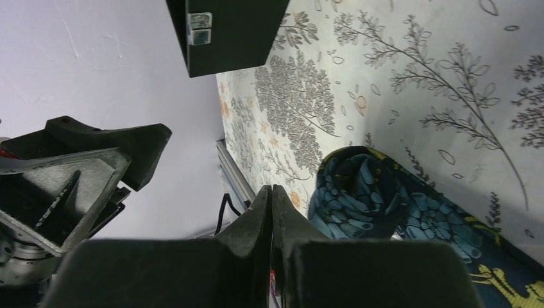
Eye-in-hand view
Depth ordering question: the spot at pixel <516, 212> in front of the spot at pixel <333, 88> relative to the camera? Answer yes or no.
yes

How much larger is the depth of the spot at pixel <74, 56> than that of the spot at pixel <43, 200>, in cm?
approx. 27.2 centimeters

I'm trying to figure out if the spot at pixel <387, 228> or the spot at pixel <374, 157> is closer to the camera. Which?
the spot at pixel <387, 228>

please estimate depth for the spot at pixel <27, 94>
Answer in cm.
approx. 46.3 centimeters

